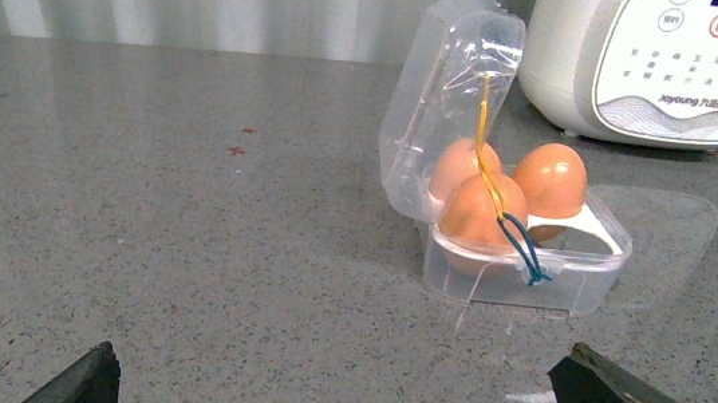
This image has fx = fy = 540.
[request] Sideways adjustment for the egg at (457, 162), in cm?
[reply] 7.9 cm to the right
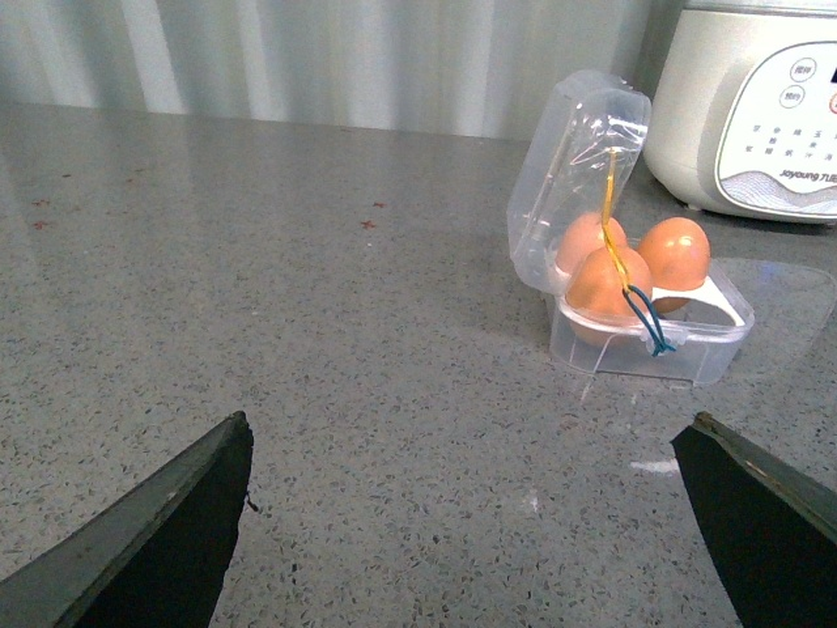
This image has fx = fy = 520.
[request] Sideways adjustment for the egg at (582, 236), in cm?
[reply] 8.0 cm to the right
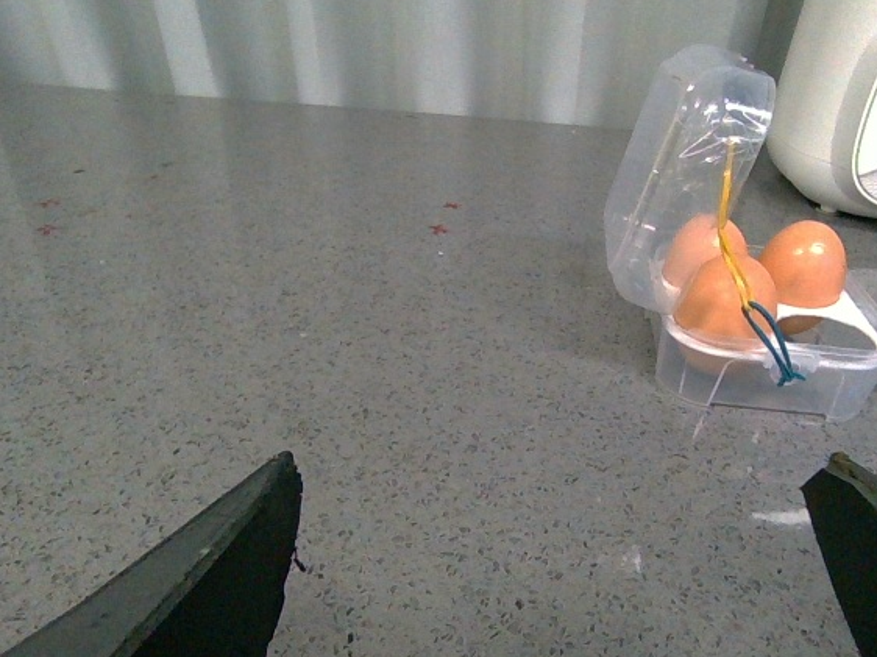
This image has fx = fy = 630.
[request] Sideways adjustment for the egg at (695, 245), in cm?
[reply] 8.1 cm to the right
